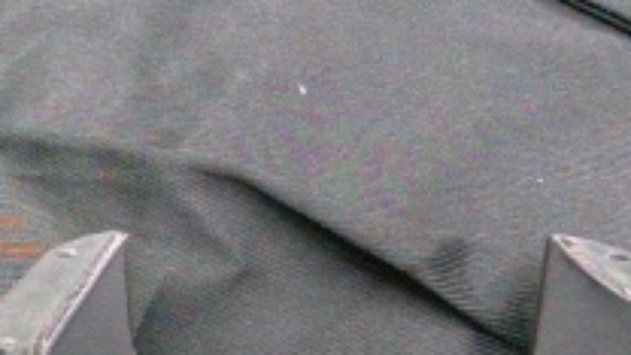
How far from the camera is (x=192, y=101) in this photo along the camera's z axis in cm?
13.5

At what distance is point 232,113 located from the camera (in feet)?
0.438

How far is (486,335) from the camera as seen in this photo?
0.352 ft

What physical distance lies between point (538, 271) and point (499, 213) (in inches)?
0.54

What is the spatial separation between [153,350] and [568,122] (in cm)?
9.4

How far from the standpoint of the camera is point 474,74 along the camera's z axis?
0.487 feet

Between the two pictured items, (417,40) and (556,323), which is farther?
(417,40)

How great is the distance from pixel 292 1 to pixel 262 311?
0.082m

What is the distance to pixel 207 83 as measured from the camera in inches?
5.48

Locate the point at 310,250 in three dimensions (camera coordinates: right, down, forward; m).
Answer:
(-0.001, 0.013, 0.118)

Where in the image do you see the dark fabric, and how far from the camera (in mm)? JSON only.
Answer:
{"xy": [320, 80], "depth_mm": 143}

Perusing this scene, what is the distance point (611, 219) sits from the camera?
121 millimetres

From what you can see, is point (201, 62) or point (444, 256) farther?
point (201, 62)

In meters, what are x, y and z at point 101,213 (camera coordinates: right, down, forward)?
(-0.039, 0.007, 0.119)

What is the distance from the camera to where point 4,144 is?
12.6 cm

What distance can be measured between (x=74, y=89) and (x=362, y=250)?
68mm

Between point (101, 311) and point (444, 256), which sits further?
point (444, 256)

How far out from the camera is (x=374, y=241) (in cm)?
11.5
